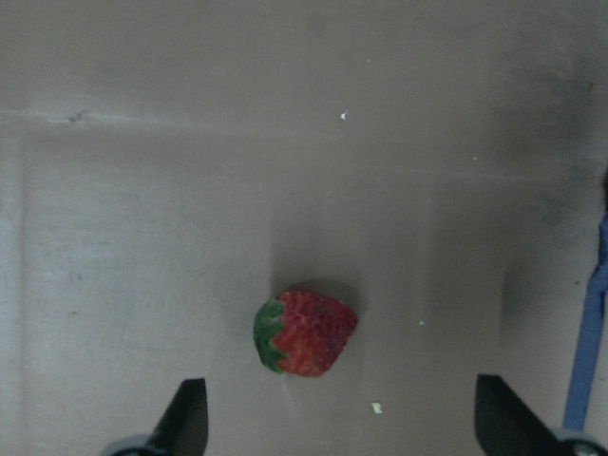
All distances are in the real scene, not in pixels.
<question>how far is it pixel [537, 361] to pixel [328, 418]</question>
<answer>9.2 cm</answer>
<question>Where along the depth axis is pixel [328, 418], counting from the camera?</question>
<answer>18.7 cm</answer>
<question>Estimate the camera's range to pixel [320, 196].</question>
<answer>17.4 cm</answer>
<question>How far off is pixel [452, 113] from whoever took this picture?</question>
<answer>17.1 cm</answer>
